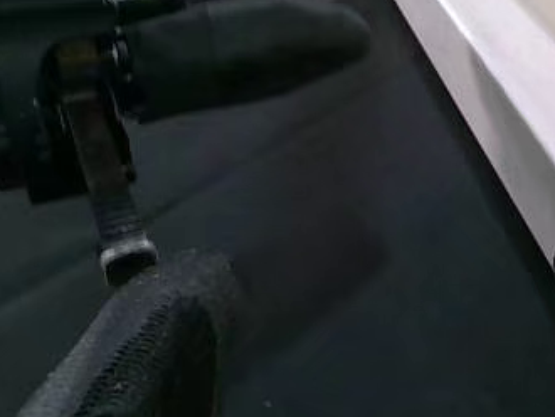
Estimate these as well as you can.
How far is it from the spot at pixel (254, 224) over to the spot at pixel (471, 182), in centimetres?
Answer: 7.2
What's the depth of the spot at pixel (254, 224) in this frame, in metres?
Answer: 0.225
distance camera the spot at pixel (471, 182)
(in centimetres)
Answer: 21.6
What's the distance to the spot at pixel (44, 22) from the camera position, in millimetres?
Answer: 158
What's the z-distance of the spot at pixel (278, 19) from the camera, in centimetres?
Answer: 18.2
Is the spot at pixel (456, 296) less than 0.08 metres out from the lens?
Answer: No
